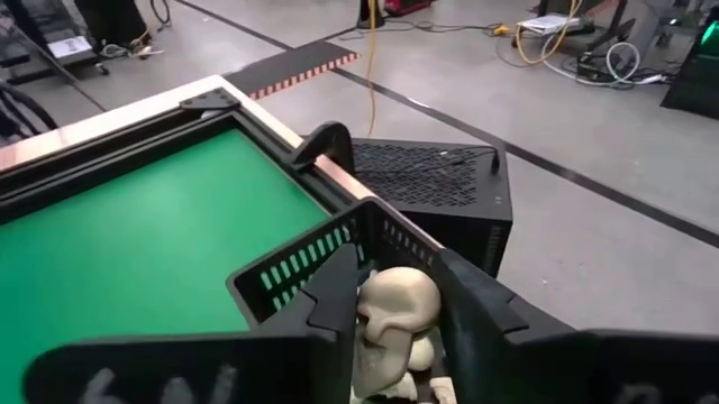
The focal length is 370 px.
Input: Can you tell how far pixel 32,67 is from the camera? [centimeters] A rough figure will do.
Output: 262 cm from the camera.
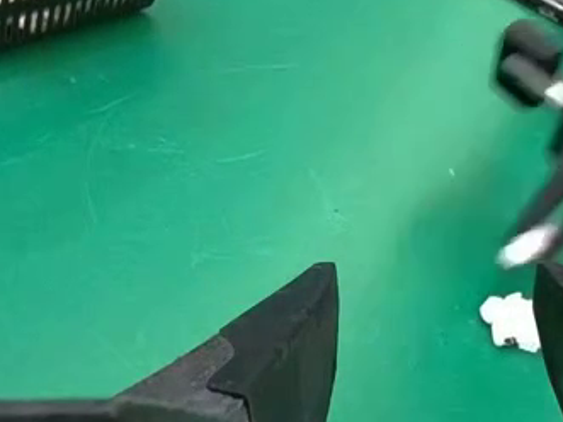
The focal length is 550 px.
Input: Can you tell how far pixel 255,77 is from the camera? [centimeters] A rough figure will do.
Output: 38 cm from the camera.
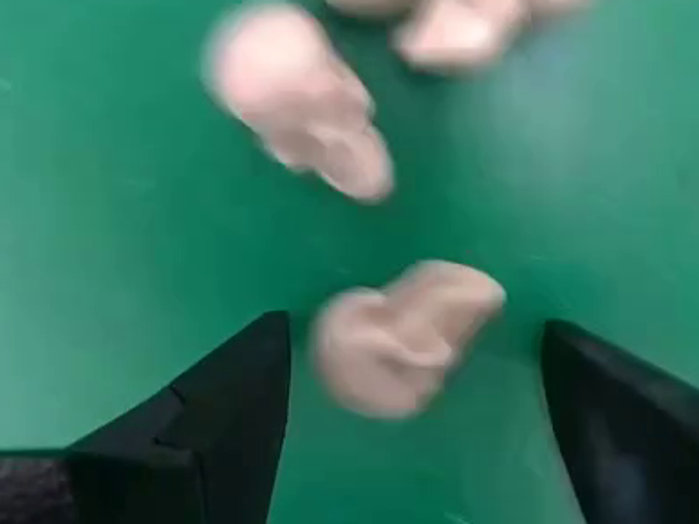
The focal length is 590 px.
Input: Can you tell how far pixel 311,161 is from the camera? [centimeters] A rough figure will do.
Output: 9 cm from the camera.
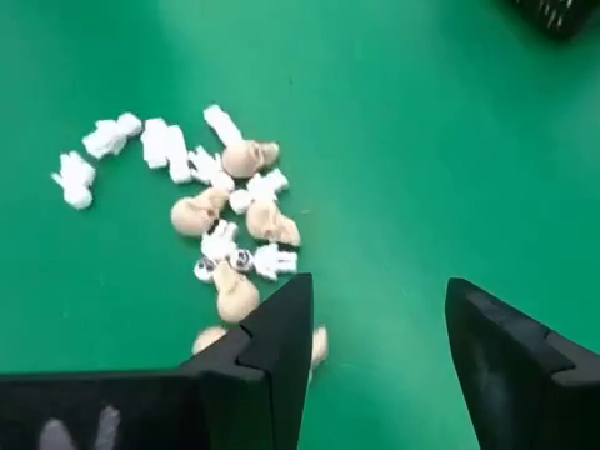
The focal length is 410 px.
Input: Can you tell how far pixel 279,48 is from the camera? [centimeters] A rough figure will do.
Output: 29 cm from the camera.
